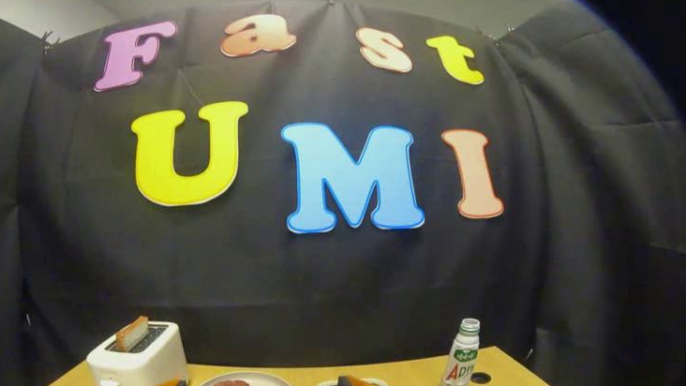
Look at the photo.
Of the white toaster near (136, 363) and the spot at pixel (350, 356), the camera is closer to the white toaster near (136, 363).
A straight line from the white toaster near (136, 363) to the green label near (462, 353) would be 560 mm long.
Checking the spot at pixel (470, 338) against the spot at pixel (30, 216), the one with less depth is the spot at pixel (470, 338).
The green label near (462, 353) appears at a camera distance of 458 mm.
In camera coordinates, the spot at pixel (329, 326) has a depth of 666 mm.
